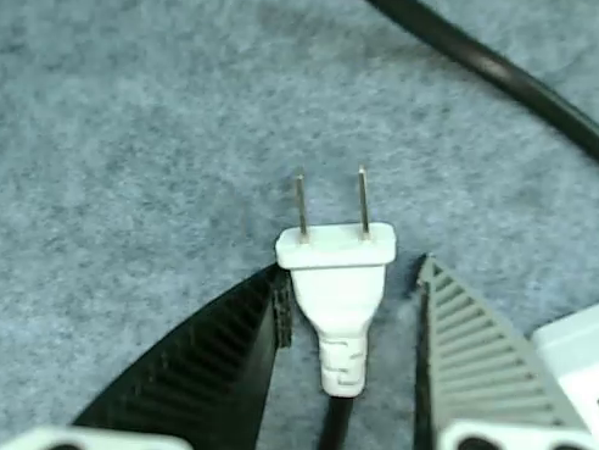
pixel [474, 184] distance to camera - 11 cm
depth to pixel [538, 182] - 10 cm
depth at pixel [44, 325] - 13 cm
pixel [504, 217] z distance from camera - 11 cm
